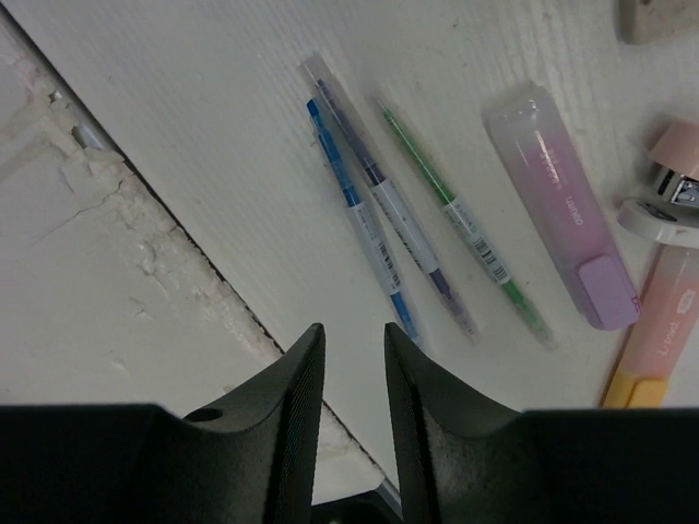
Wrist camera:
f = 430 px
**Between pixel (189, 347) and pixel (160, 56), what's closest to the camera?**
Pixel (160, 56).

**Please tell me the depth of pixel (291, 501) as seen from the camera.**
2.9 inches.

**Give an estimate of the distance between pixel (34, 352) and pixel (482, 364).**
10.2 inches.

**Which of pixel (482, 364) and pixel (343, 85) is the camera farther from?**
Pixel (482, 364).

**Give the 3D distance separating pixel (343, 85) and pixel (160, 56).**
2.8 inches.

**Along the viewing direction, how far away is pixel (42, 264)?**
8.4 inches.

**Let me know the depth of pixel (34, 352).**
9.9 inches.

**Checking: how far is pixel (42, 264) from pixel (291, 501)?**
8.2 inches.

